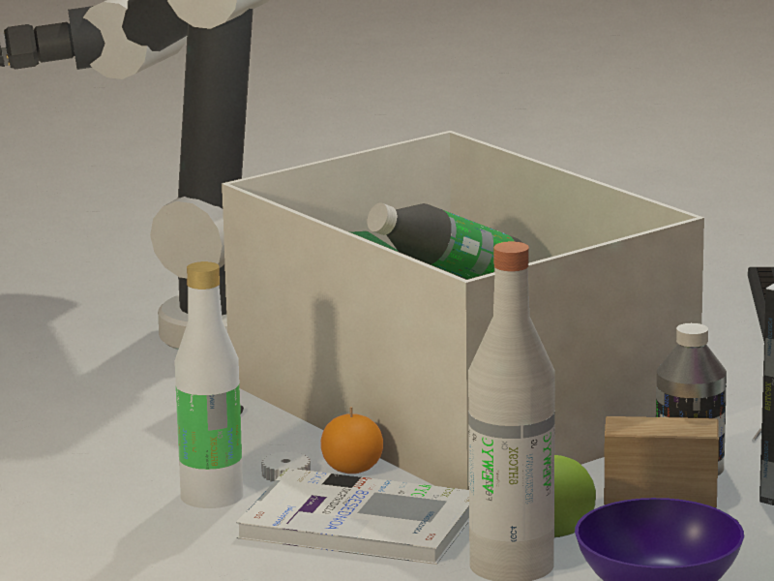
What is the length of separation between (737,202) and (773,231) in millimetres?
121

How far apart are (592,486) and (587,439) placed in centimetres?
17.6

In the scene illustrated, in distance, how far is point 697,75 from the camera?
4.093 metres

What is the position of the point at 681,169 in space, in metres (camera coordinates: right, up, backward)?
(0.383, 0.157, -3.652)

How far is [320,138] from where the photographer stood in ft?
12.510

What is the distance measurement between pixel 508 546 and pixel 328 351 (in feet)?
1.289

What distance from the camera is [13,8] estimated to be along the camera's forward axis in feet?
14.919

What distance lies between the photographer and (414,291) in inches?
104.46

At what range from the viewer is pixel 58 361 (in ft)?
9.933

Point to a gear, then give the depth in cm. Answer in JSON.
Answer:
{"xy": [282, 462], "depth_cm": 273.0}

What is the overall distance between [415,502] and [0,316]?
2.415ft

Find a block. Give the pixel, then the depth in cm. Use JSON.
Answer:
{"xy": [661, 459], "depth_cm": 262.3}

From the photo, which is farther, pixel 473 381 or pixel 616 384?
pixel 616 384

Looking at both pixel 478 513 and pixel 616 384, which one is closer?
pixel 478 513

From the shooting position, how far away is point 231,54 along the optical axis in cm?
294.9

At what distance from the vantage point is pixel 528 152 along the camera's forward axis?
3.737 metres

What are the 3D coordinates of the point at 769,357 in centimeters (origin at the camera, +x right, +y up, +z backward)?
(35.3, -6.2, -259.4)

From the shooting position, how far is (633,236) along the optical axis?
8.867ft

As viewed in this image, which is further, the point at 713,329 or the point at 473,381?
the point at 713,329
